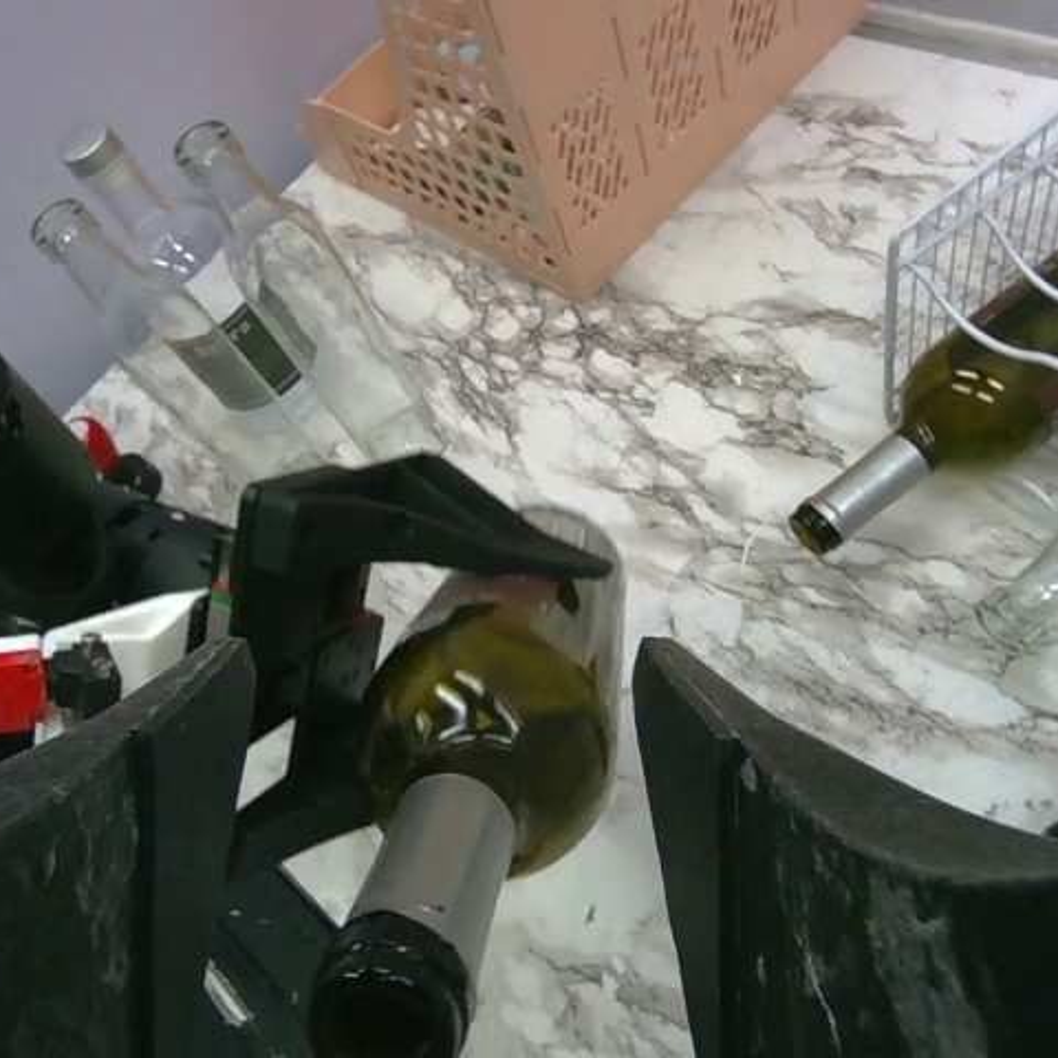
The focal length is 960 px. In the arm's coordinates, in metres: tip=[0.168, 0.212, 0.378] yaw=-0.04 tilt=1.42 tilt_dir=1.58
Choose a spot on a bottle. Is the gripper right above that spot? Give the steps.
Bottle: at (497, 717)
Spot straight below the gripper: (711, 958)
Offset right in the image ≈ -0.021 m
Offset up in the image ≈ 0.025 m
Image right, in the arm's axes = (cos(yaw), sin(yaw)) = (cos(-0.04), sin(-0.04)) = (0.999, -0.040)
Image up, in the arm's axes = (-sin(yaw), cos(yaw)) = (0.040, 0.999)
Move = offset right · image right + offset up · image up = -0.021 · (0.999, -0.040) + 0.025 · (0.040, 0.999) = (-0.020, 0.026) m
Goal = tip + move = (0.168, 0.212) + (-0.020, 0.026) = (0.148, 0.238) m
Length of the move = √((-0.020)² + 0.026²) = 0.033 m
Lined up (within 0.02 m)? 0.033 ≥ 0.02, so no
